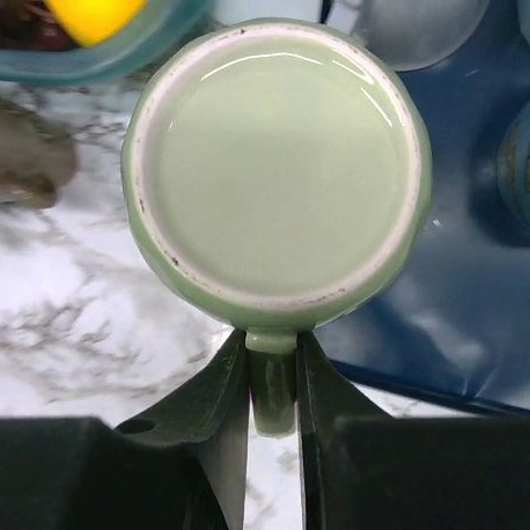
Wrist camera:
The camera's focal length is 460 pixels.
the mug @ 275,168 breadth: 7.6cm
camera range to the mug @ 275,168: 11.2cm
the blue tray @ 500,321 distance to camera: 26.3cm
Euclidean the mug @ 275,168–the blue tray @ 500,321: 20.3cm
